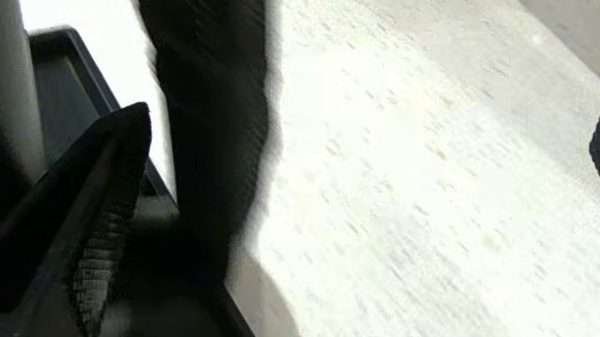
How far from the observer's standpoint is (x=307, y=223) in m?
0.25

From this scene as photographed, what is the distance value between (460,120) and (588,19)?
14.1cm

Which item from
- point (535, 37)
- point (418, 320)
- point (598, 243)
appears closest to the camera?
point (418, 320)

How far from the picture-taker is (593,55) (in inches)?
14.99

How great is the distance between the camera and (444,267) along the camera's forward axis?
0.26m

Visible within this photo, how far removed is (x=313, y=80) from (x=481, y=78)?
0.318 ft

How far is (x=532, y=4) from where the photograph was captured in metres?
0.40

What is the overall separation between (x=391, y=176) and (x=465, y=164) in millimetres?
41

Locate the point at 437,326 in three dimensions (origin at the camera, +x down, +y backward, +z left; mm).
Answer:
(60, -239, -52)

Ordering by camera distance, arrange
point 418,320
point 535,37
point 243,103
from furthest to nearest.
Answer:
point 535,37 → point 418,320 → point 243,103

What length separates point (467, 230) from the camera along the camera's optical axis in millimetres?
270

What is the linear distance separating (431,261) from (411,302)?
2.2 centimetres

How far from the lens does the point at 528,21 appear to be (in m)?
0.39

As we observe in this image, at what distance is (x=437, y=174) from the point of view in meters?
0.28

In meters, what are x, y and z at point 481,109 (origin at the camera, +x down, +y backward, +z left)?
(-0.031, -0.321, -0.093)

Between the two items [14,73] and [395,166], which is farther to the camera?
[395,166]

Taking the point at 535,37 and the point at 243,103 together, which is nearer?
the point at 243,103

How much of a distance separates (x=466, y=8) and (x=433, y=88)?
0.09 meters

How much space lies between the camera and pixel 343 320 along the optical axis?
0.756 ft

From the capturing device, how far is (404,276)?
0.25 metres

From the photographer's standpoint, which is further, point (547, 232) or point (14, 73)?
point (547, 232)

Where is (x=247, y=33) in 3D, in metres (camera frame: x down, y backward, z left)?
(-0.022, -0.101, 0.008)
